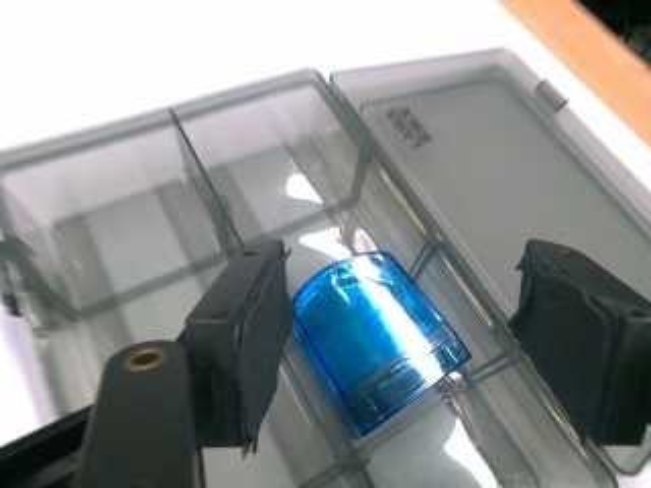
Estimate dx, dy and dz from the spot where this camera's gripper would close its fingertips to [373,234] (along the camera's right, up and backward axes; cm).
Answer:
(0.4, 1.1, -9.4)

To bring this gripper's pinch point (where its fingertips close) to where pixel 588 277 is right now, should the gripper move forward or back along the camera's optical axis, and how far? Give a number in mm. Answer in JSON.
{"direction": "back", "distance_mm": 33}

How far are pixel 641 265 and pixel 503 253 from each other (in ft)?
0.247

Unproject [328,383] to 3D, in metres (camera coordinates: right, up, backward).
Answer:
(0.001, -0.048, -0.154)

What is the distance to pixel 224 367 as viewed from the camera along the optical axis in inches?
2.69

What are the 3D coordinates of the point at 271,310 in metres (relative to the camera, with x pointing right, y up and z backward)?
(-0.010, -0.012, -0.084)

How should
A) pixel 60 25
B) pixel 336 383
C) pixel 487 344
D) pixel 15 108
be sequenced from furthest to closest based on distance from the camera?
1. pixel 60 25
2. pixel 15 108
3. pixel 487 344
4. pixel 336 383

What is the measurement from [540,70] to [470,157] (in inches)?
3.91

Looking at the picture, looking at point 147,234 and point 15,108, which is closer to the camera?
point 147,234

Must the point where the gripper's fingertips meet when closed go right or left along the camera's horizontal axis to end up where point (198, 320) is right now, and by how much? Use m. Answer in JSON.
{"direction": "left", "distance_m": 0.038}

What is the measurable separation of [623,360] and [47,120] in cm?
25.0

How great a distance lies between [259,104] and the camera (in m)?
0.195

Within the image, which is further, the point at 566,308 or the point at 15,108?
the point at 15,108

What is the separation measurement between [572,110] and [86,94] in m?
0.273

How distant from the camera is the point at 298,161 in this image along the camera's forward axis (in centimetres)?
22.2

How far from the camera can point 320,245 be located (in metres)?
0.202

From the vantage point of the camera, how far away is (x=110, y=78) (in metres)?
0.239

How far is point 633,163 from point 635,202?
0.096ft

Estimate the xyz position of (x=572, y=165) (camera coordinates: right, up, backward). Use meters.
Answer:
(0.140, 0.044, -0.238)

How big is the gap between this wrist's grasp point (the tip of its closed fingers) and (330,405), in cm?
8.0

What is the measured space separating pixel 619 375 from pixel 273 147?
7.42 inches

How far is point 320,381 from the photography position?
0.517 feet

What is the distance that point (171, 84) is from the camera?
0.241 metres

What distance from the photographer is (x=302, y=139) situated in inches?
9.00

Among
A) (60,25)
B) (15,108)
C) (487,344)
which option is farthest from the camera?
(60,25)

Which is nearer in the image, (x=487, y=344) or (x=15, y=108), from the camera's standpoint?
(x=487, y=344)

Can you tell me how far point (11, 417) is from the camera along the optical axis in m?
0.161
